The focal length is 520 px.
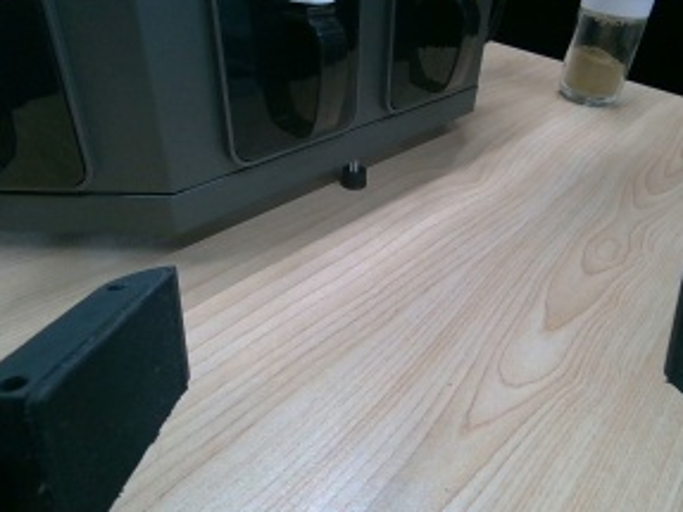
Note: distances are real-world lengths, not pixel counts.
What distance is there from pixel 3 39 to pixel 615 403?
0.264m

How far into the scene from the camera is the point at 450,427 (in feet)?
0.599

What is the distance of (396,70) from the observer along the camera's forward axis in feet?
0.991

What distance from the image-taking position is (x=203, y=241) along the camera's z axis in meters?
0.268

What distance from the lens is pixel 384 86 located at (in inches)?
12.02

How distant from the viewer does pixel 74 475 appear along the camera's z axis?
6.6cm

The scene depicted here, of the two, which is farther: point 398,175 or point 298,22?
point 398,175

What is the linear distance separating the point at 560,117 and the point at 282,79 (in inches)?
12.04

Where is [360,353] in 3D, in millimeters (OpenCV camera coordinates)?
(8, 40, 210)

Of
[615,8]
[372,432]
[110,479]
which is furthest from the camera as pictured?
[615,8]

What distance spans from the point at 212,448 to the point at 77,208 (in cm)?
13.1

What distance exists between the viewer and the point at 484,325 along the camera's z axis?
0.744ft

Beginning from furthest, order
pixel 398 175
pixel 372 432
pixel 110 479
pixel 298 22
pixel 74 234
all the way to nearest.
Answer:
1. pixel 398 175
2. pixel 74 234
3. pixel 298 22
4. pixel 372 432
5. pixel 110 479

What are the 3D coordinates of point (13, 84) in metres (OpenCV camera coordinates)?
(-0.123, -0.064, 0.200)

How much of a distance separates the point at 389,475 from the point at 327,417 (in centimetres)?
3.0

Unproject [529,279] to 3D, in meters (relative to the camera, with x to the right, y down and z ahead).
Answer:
(0.095, 0.012, 0.255)

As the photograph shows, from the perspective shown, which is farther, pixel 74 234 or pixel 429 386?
pixel 74 234

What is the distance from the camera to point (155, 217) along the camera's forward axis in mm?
238

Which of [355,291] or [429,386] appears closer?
[429,386]

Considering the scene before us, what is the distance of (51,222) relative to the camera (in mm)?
242

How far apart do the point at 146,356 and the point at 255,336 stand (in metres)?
0.133

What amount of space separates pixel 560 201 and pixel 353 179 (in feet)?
0.438

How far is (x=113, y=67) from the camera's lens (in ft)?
0.656
